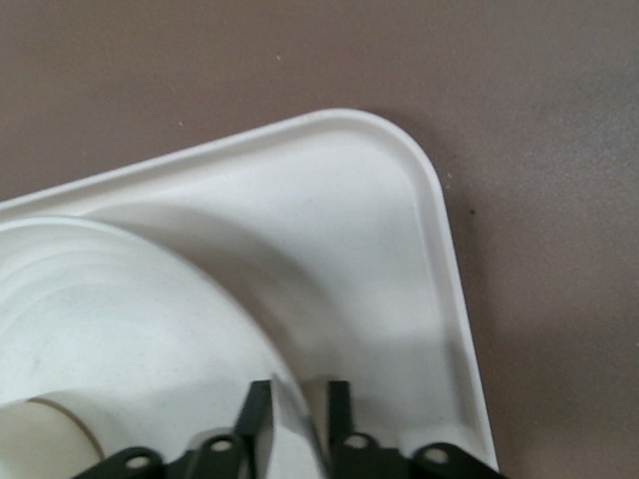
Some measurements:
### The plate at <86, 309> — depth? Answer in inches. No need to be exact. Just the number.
7

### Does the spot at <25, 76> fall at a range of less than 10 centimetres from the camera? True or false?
false

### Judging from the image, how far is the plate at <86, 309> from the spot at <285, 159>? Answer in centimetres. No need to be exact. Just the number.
10

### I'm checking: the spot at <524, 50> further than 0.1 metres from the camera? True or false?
true

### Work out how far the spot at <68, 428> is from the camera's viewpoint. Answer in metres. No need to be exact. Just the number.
0.19

